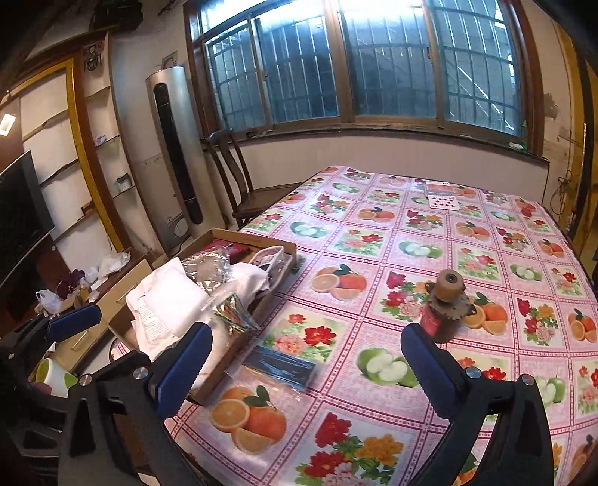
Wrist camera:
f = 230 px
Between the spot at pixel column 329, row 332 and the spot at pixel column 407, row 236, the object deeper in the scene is the spot at pixel column 407, row 236.
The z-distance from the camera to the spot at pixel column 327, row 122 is 146.0cm.
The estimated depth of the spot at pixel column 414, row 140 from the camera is 117.2cm.
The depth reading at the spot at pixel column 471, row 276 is 32.7cm.
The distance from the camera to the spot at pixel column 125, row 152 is 133.6cm.
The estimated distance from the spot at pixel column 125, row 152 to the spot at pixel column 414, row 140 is 219.5cm.
